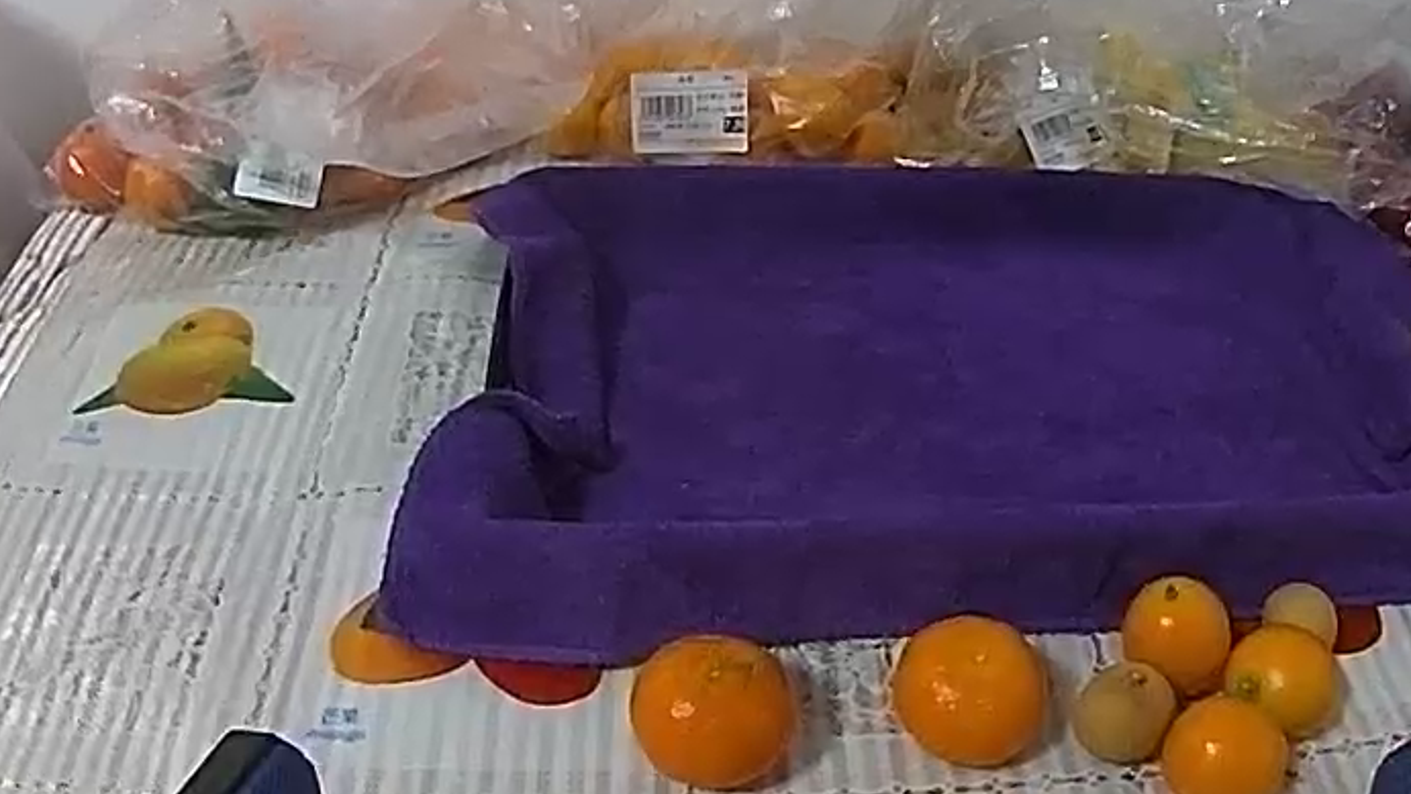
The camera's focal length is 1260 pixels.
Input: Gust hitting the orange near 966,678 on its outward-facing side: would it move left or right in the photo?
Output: left
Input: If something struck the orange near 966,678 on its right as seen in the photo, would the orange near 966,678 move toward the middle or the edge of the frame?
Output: the middle
